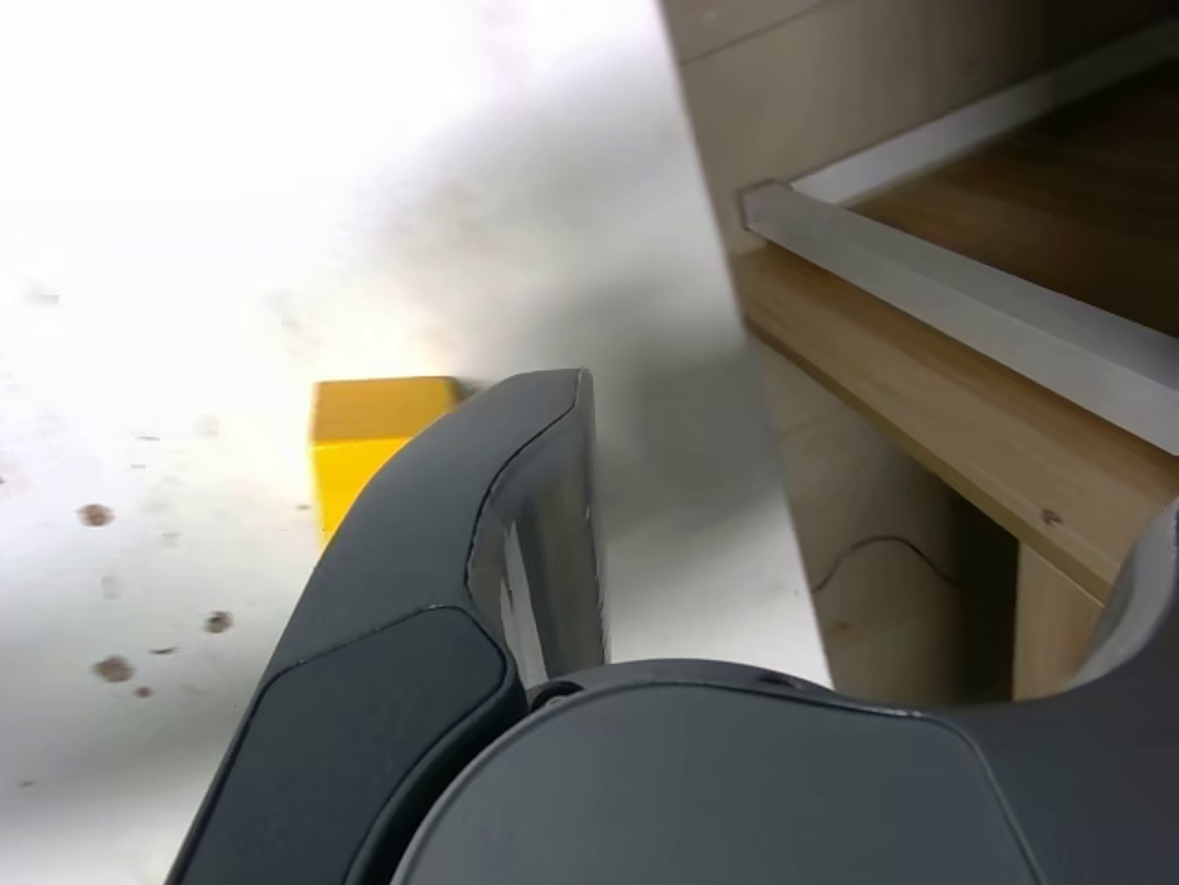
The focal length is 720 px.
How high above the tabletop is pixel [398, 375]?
About 0.000 metres.
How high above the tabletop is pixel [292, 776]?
About 0.171 metres.
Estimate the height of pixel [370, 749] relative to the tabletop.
About 0.171 metres.
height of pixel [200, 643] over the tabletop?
About 0.000 metres.
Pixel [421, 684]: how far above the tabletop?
About 0.165 metres.
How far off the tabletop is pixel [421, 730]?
About 0.170 metres.
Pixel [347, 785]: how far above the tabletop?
About 0.174 metres.
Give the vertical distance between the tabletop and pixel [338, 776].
About 0.172 metres.
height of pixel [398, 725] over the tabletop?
About 0.169 metres.
